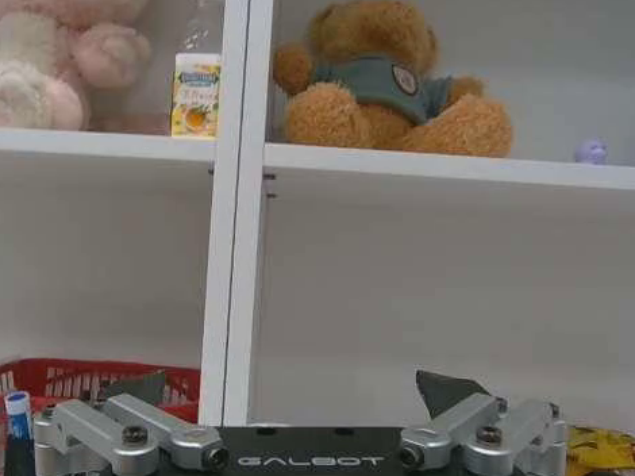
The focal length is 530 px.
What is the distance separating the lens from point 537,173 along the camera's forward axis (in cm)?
43.3

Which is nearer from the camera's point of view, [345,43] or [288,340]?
[345,43]

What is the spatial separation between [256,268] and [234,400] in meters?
0.106

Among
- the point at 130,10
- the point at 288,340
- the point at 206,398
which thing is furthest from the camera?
the point at 288,340

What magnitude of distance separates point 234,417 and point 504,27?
569 mm

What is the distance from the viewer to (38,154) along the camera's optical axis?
413mm

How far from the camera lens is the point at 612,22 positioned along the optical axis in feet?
2.280

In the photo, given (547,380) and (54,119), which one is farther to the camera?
(547,380)

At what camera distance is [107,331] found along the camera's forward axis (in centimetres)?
63.0

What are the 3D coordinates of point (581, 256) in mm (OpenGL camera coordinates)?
(324, -23, -682)

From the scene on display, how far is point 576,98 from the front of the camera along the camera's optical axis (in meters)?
0.689

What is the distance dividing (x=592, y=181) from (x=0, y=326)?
2.149 feet

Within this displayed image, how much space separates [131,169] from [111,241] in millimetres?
197

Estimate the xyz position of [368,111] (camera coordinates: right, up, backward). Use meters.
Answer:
(0.048, 0.123, -0.530)

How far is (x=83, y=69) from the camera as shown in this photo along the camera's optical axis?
52.2 centimetres

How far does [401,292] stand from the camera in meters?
0.663

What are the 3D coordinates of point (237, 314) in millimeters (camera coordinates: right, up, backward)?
(-63, -60, -410)

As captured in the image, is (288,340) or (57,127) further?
(288,340)

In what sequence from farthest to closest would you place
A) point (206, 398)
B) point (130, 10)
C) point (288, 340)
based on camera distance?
1. point (288, 340)
2. point (130, 10)
3. point (206, 398)

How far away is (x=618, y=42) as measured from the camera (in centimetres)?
69.5

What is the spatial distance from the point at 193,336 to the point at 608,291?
1.692ft

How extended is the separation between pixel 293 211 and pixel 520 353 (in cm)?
33.1

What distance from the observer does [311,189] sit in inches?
21.24
